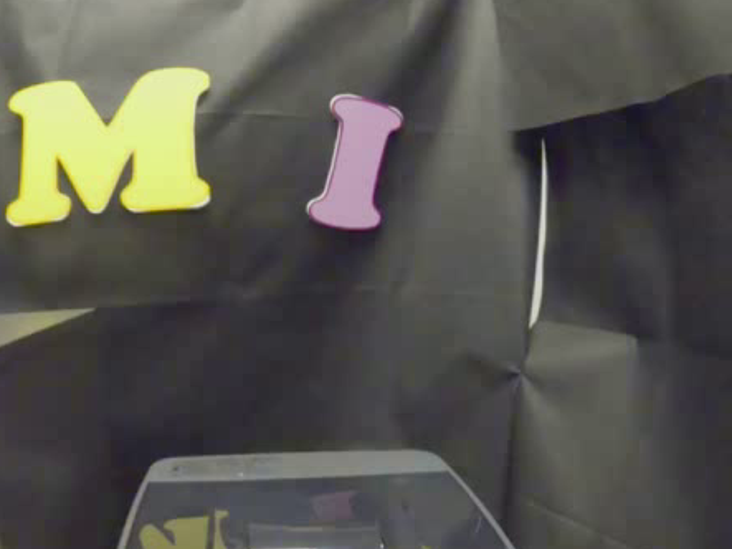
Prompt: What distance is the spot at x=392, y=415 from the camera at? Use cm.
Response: 102.2 cm.

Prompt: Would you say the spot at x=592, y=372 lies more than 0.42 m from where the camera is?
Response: Yes.

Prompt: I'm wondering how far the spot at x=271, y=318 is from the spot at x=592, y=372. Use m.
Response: 0.582 m.

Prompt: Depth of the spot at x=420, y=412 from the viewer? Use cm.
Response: 101.9 cm.

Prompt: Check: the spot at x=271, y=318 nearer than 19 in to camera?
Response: No.

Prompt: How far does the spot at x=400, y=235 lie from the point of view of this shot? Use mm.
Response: 1016 mm.

